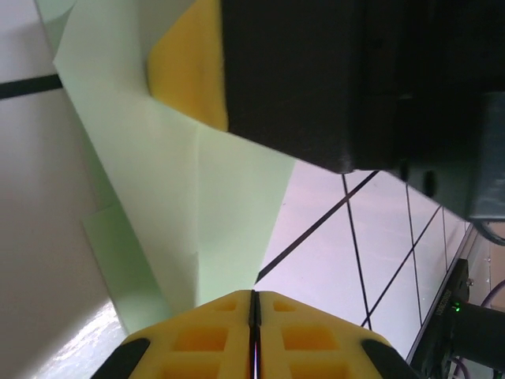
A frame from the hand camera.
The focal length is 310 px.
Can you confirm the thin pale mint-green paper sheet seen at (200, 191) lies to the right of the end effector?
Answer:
no
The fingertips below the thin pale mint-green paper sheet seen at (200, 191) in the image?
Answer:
yes
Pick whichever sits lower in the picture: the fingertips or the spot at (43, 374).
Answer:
the spot at (43, 374)
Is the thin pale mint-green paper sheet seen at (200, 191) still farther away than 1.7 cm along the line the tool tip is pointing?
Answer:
yes
